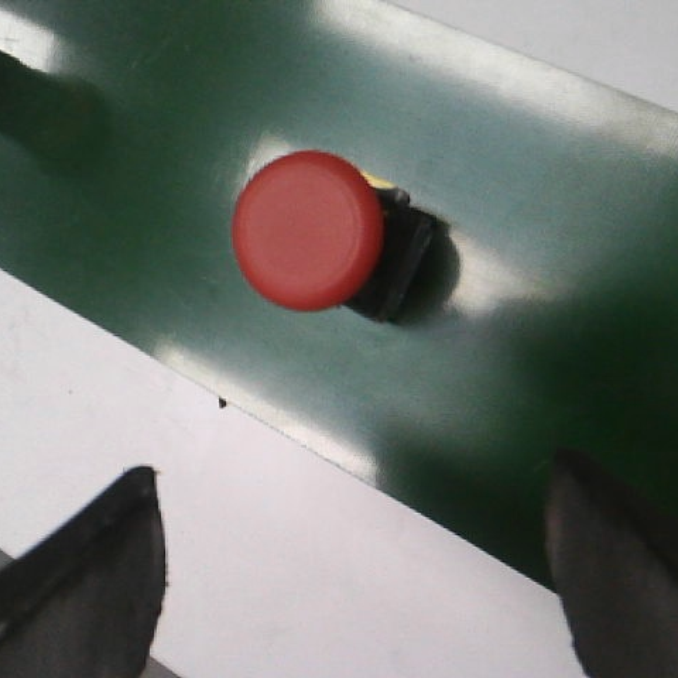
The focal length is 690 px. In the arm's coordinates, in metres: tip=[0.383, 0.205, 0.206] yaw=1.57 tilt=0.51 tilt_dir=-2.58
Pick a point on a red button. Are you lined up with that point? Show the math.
Red button: at (307, 215)
Going straight down, the gripper lands at: (457, 441)
Offset right in the picture ≈ -0.025 m
Offset up in the picture ≈ 0.063 m
Picture right, in the arm's axes = (cos(yaw), sin(yaw)) = (cos(1.57), sin(1.57)) = (0.001, 1.000)
Picture up, in the arm's axes = (-sin(yaw), cos(yaw)) = (-1.000, 0.001)
Move = offset right × picture right + offset up × picture up = -0.025 × (0.001, 1.000) + 0.063 × (-1.000, 0.001) = (-0.063, -0.025) m
Goal = tip + move = (0.383, 0.205) + (-0.063, -0.025) = (0.320, 0.180) m
Length of the move = √((-0.063)² + (-0.025)²) = 0.068 m
Lined up (within 0.02 m)? 0.068 ≥ 0.02, so no
